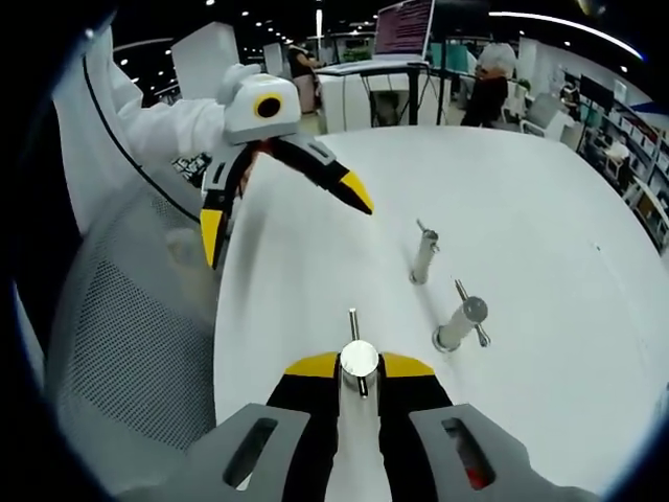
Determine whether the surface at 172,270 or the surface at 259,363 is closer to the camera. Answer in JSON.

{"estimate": "surface at 259,363"}

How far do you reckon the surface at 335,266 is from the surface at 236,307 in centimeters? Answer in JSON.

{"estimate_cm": 11.6}

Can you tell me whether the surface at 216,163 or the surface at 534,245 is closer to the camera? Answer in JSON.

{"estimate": "surface at 216,163"}

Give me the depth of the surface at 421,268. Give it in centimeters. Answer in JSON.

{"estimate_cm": 19.1}

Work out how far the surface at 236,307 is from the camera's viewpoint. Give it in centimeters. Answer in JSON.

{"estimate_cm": 20.9}

